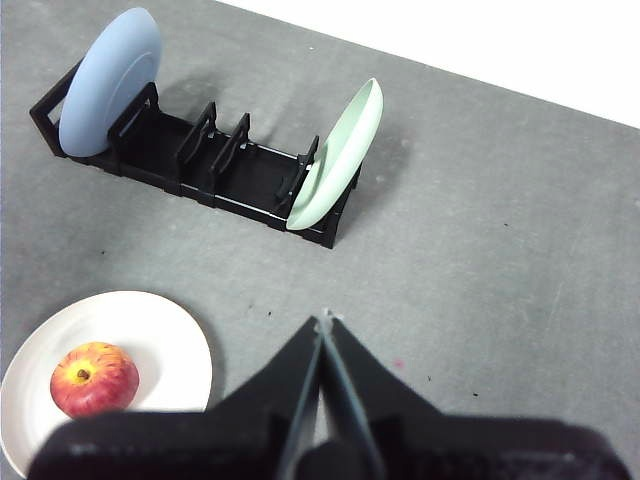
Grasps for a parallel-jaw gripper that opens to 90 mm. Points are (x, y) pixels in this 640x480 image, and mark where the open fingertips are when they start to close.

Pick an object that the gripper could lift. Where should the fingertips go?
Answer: [[61, 424], [132, 345]]

